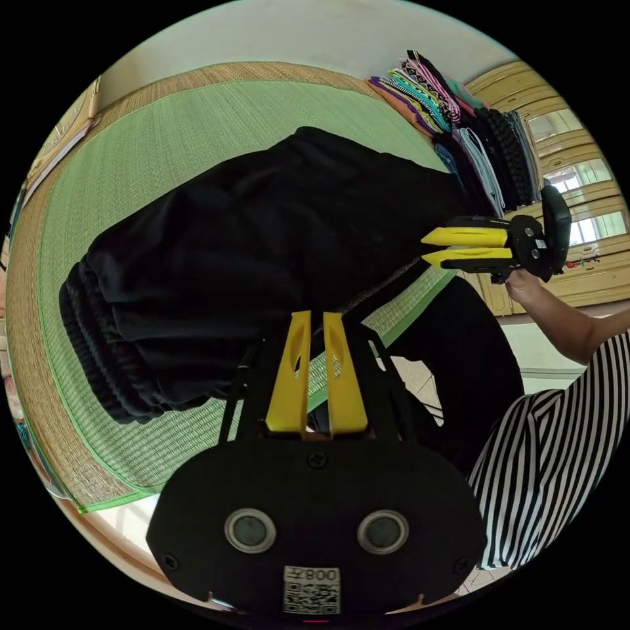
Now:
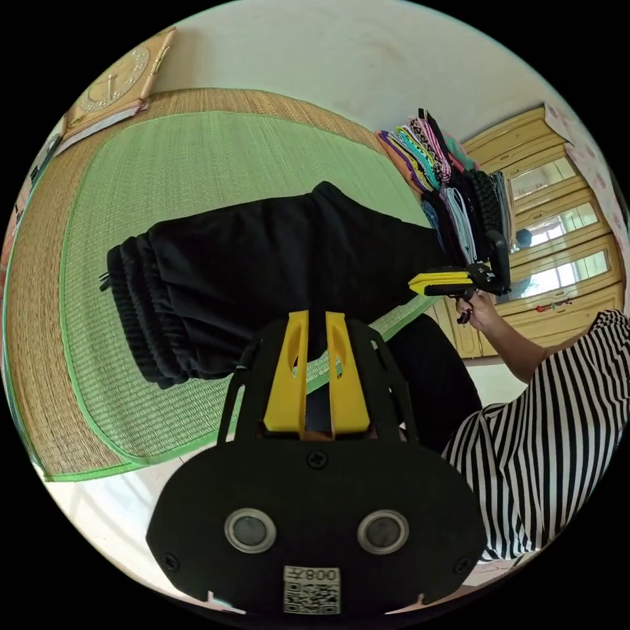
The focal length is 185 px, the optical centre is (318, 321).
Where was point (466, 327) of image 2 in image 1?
[496, 285]
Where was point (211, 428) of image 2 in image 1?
hidden
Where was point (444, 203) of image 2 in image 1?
[459, 145]
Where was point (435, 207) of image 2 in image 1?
[450, 149]
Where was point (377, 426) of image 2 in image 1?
on the gripper
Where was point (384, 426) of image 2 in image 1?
on the gripper
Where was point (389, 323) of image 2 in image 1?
[418, 293]
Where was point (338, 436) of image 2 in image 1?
on the gripper
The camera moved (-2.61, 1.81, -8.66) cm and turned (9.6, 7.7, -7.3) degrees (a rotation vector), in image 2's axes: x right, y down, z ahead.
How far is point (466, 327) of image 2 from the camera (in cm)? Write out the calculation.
In image 1: (496, 285)
Lens distortion: too large to triangulate
Depth by eye: about 149.9 cm
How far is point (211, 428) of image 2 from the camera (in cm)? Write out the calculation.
In image 1: hidden, so can't triangulate
Depth by eye: about 19.2 cm
